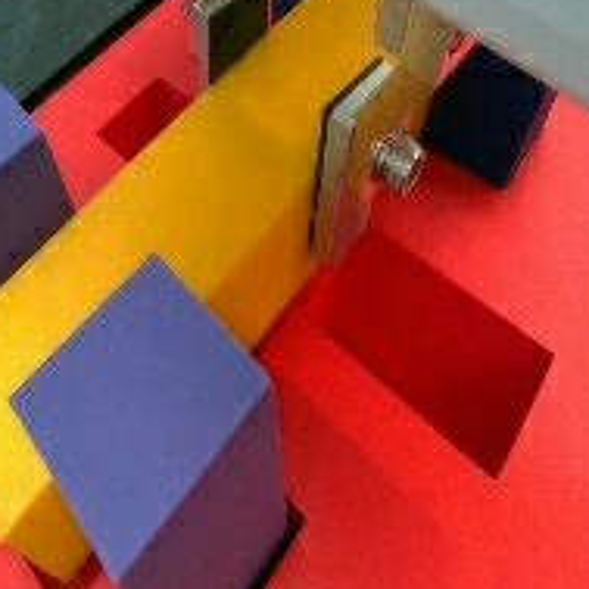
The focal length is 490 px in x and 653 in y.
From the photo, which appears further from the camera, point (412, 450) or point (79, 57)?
point (79, 57)

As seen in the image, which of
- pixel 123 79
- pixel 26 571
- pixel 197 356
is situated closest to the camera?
pixel 197 356

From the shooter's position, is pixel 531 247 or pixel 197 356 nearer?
pixel 197 356

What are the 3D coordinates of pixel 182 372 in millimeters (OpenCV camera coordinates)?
(-17, 9, 74)

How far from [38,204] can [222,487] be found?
0.071 meters

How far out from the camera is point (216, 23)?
0.407 feet

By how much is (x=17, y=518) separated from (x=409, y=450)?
3.50 inches

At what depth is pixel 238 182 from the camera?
0.386ft

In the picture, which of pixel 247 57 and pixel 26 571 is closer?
pixel 26 571

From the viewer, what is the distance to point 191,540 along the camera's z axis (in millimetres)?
73

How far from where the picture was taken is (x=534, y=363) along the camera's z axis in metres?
0.143

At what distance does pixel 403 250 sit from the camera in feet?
0.509

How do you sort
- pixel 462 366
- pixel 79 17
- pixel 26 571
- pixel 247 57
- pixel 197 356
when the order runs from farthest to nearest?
1. pixel 79 17
2. pixel 462 366
3. pixel 247 57
4. pixel 26 571
5. pixel 197 356

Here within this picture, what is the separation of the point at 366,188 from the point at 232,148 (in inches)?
1.34

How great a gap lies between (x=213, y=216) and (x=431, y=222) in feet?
0.253

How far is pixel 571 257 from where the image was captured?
0.494 feet

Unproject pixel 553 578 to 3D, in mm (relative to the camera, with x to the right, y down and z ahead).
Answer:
(56, 46, 112)

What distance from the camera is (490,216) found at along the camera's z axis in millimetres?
159

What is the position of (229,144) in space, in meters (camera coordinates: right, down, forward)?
(-0.017, -0.029, 0.123)

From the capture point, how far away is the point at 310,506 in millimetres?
120

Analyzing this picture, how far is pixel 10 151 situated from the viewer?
3.91 inches

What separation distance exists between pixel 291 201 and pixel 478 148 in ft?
0.247

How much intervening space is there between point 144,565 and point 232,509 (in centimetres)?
2.0
